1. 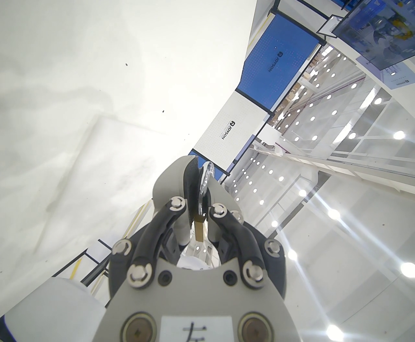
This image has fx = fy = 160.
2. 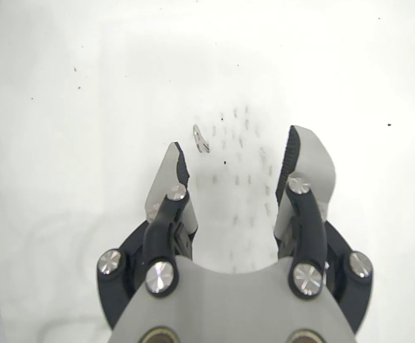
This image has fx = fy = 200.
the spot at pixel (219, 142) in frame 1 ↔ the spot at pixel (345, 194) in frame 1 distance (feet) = 16
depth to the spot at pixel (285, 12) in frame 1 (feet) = 8
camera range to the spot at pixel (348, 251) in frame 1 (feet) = 14
